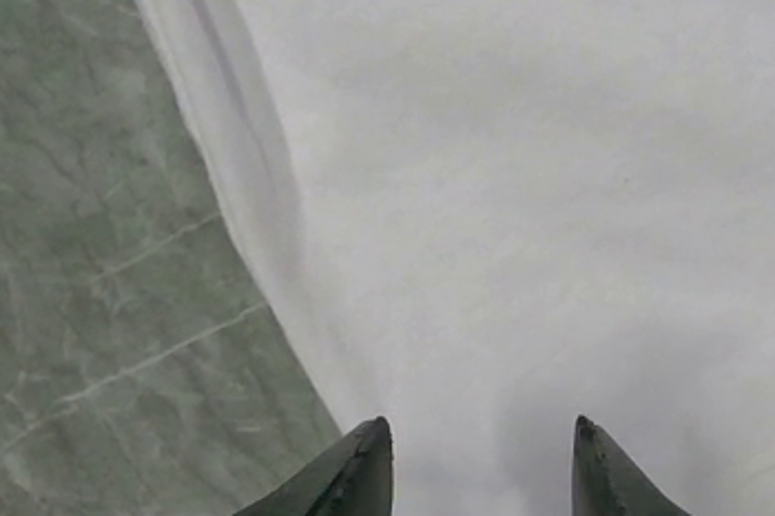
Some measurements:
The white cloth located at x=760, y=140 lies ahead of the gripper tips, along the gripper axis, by 68 mm.
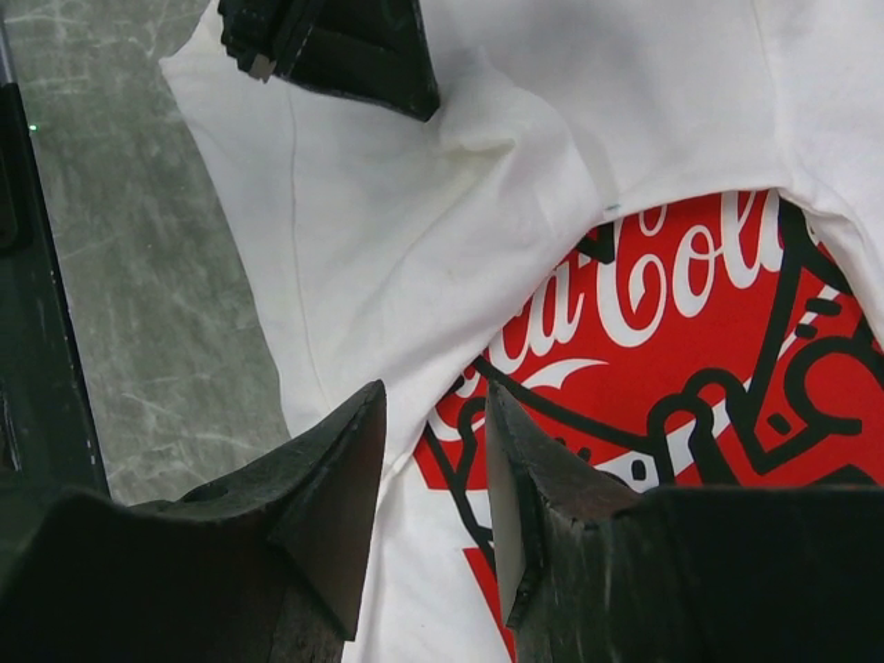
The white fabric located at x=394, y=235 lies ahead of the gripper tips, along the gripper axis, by 135 mm.
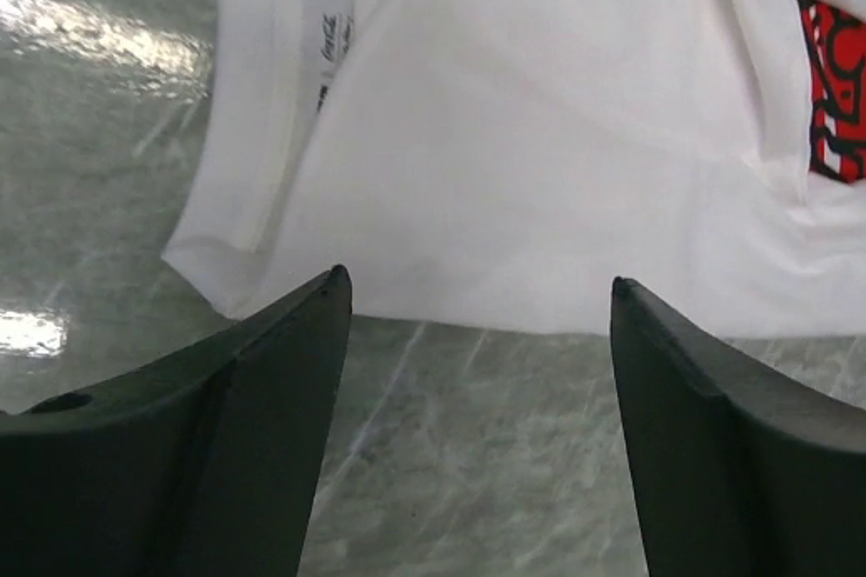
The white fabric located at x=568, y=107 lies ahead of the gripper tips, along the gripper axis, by 148 mm.
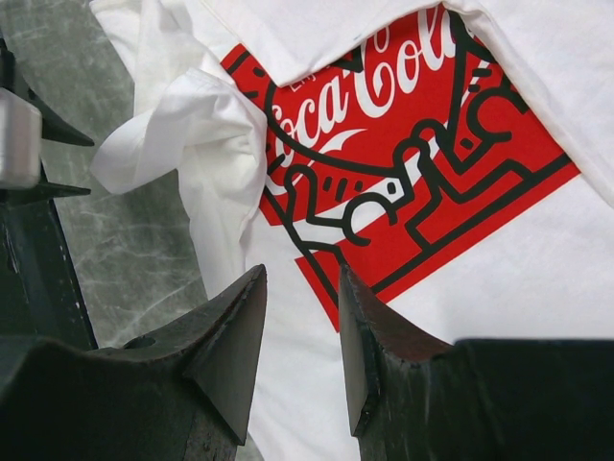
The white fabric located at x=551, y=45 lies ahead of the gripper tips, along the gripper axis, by 181 mm.
